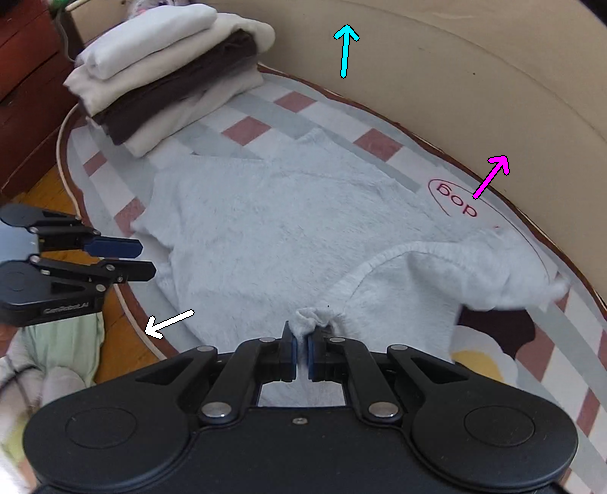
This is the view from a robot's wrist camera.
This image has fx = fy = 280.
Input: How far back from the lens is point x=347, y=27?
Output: 37.3cm
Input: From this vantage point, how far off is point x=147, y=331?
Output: 32.2cm
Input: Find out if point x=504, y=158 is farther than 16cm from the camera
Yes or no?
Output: yes
